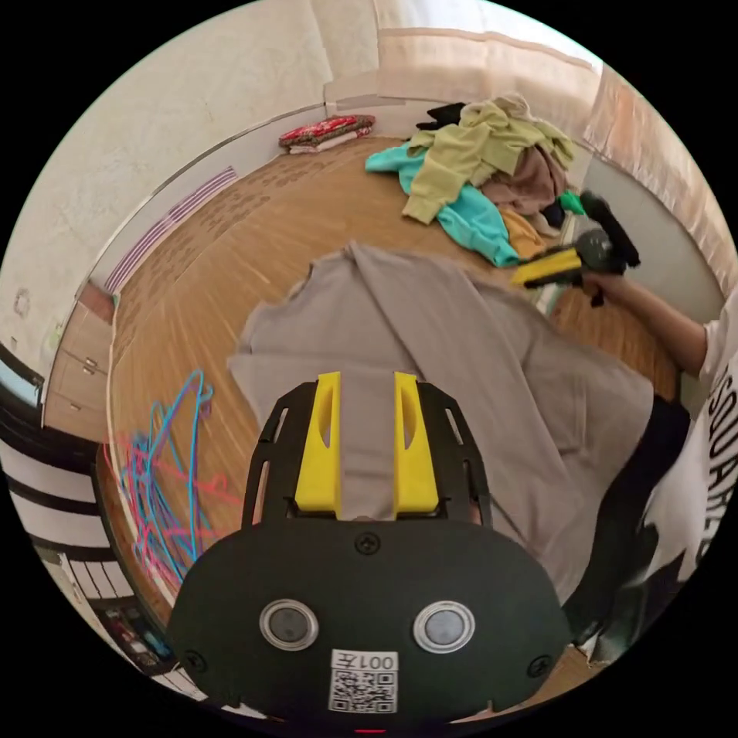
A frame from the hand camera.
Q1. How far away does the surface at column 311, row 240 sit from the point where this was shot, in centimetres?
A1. 48.4 centimetres.

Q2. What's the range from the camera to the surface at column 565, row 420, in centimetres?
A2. 20.6 centimetres.

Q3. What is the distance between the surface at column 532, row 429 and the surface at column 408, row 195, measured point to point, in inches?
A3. 26.5 inches.

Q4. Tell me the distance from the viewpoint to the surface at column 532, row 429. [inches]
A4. 8.6 inches.

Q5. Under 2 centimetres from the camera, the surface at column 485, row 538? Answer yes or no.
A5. No.

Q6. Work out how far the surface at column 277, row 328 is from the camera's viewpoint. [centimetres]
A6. 35.6 centimetres.

